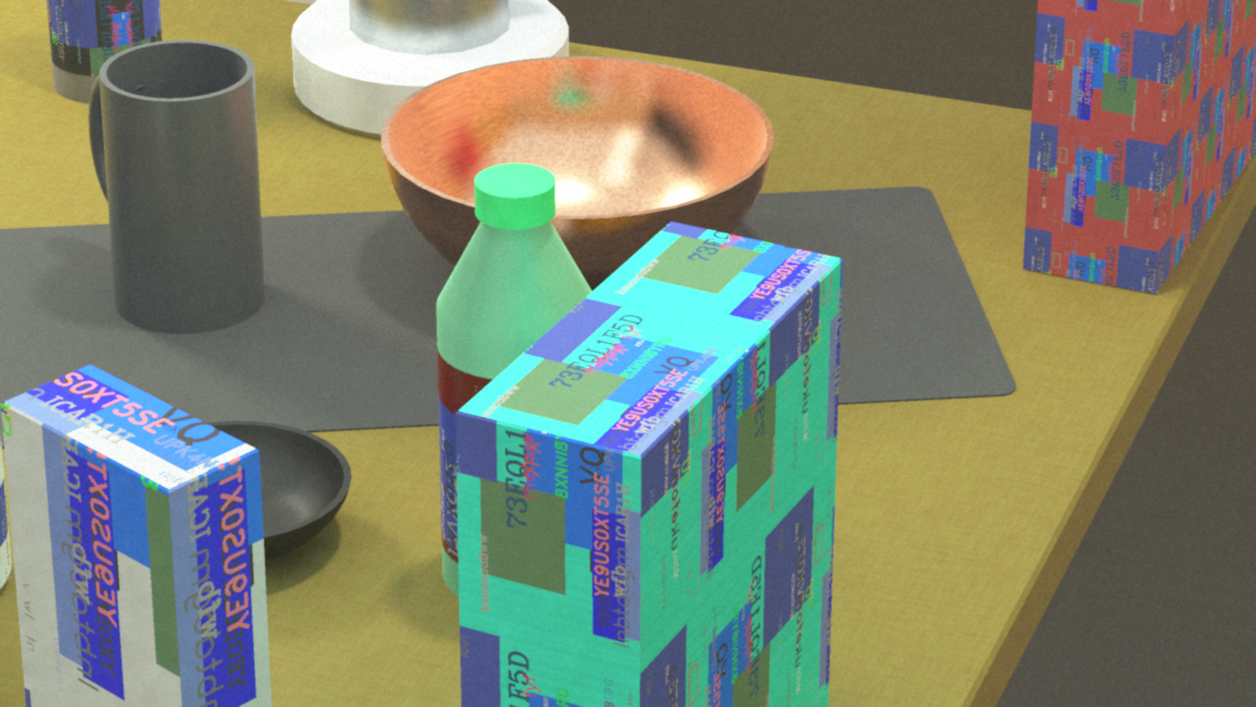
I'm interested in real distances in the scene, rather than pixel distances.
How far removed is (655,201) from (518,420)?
0.565 m

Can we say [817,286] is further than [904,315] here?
No

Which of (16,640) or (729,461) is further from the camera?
(16,640)

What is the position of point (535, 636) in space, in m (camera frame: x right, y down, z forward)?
(-0.030, 0.091, 1.222)

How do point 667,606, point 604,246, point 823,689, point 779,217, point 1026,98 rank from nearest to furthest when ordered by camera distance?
point 667,606
point 823,689
point 604,246
point 779,217
point 1026,98

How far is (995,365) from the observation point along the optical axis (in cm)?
163.6

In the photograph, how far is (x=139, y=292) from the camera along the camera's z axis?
1657mm

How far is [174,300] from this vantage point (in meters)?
1.652

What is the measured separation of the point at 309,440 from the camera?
60.15 inches

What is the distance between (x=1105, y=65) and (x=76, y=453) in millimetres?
612

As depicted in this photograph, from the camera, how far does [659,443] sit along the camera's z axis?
118.4cm

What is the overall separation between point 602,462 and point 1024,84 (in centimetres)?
261.0

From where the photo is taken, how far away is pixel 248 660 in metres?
1.233

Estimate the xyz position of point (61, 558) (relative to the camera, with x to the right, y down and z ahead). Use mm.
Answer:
(-184, 67, 1237)

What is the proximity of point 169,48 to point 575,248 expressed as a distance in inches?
8.06

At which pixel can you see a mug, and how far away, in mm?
(180, 184), 1627 mm

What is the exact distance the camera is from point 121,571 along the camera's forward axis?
1214 mm

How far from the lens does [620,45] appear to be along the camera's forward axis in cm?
382.7
